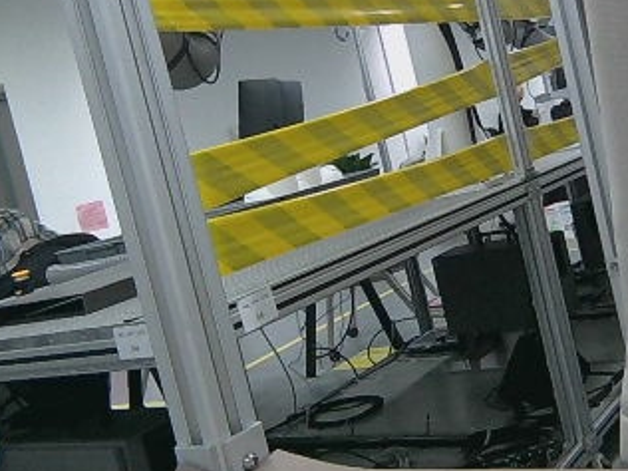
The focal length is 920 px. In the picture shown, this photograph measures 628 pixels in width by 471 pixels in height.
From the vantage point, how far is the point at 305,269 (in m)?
1.538

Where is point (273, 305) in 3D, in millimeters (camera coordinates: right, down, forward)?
(-62, 109, 1472)

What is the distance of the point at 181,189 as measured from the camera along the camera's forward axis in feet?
1.569

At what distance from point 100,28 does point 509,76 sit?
1.867m

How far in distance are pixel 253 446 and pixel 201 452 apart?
26 mm

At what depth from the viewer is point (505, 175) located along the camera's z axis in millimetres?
2253

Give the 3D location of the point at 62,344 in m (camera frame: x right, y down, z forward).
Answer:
(-0.407, 0.178, 1.579)

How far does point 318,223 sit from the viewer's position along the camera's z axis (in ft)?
5.446

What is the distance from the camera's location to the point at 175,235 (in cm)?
47.2

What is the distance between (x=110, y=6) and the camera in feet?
1.491

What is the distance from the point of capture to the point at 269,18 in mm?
1616

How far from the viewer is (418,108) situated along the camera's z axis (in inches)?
77.70

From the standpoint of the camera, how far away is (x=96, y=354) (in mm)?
1534

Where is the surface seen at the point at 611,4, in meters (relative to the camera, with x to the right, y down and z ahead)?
(0.295, -0.230, 0.886)
